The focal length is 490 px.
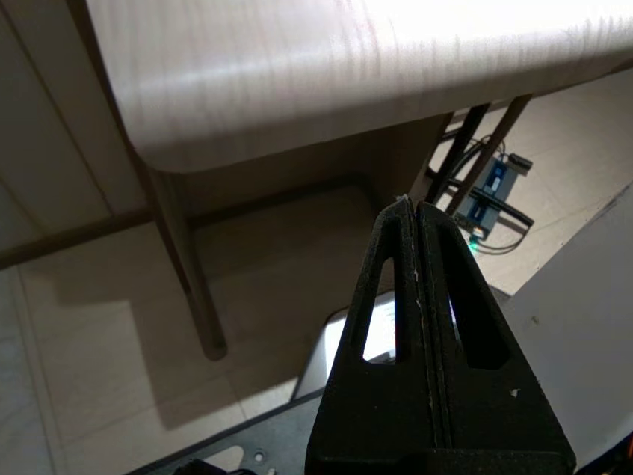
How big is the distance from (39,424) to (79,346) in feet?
0.47

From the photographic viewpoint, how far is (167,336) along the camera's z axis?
3.270ft

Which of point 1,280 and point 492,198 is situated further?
point 492,198

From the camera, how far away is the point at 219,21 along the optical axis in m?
0.33

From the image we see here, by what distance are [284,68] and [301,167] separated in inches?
30.50

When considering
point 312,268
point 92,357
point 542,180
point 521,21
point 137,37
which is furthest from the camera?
point 542,180

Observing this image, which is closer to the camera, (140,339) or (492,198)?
(140,339)

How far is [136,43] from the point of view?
31.7cm

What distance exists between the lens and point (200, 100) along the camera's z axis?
0.32 meters

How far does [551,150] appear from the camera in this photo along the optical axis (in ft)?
4.17

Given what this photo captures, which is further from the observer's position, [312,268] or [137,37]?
[312,268]

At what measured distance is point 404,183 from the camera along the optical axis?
1021 mm

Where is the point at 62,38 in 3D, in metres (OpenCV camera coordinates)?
(-0.325, -0.257, 0.665)

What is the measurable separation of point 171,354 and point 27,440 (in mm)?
264

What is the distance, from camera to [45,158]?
0.84 m

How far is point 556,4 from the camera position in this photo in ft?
1.24

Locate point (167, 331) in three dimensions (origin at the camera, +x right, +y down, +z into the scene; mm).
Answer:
(-289, 184, 1002)

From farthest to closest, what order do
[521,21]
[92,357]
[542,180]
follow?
1. [542,180]
2. [92,357]
3. [521,21]

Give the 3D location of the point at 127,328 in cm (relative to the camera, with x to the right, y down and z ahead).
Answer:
(-36.3, 17.6, 99.7)

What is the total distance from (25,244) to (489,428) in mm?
1126

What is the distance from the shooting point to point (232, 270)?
42.15 inches

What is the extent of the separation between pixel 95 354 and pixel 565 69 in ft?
3.04

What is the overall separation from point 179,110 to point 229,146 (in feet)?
0.14
